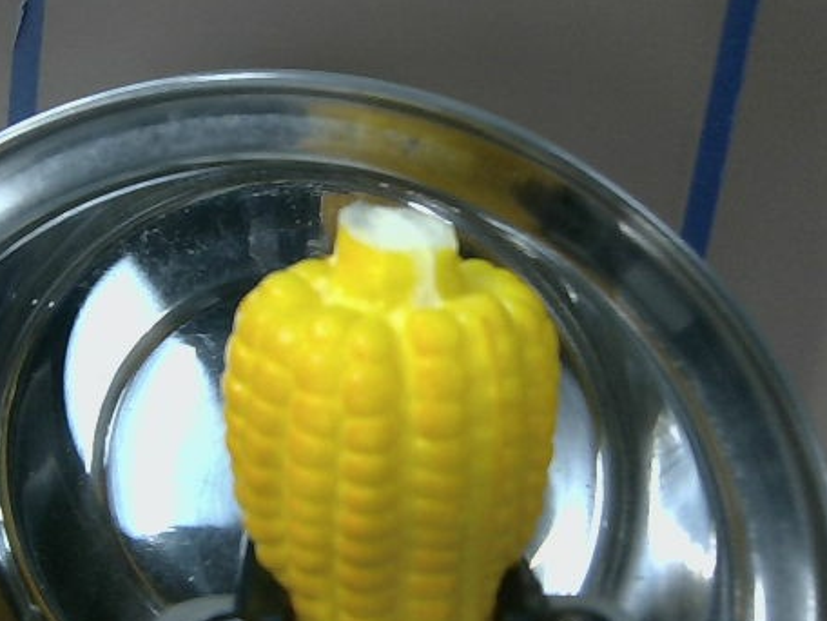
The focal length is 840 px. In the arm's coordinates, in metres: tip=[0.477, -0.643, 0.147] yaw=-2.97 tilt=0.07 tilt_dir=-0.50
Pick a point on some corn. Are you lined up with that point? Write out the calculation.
Corn: at (392, 364)
Spot straight below the gripper: (371, 387)
Gap right in the image ≈ 0.002 m
Gap up in the image ≈ 0.047 m
Image right, in the arm's axes = (cos(yaw), sin(yaw)) = (cos(-2.97), sin(-2.97)) = (-0.985, -0.171)
Image up, in the arm's axes = (-sin(yaw), cos(yaw)) = (0.171, -0.985)
Move = gap right × image right + gap up × image up = 0.002 × (-0.985, -0.171) + 0.047 × (0.171, -0.985) = (0.006, -0.047) m
Target = tip + move = (0.477, -0.643) + (0.006, -0.047) = (0.483, -0.690) m
Distance to move = √(0.006² + (-0.047)²) = 0.047 m
Lined up (within 0.02 m)? 0.047 ≥ 0.02, so no
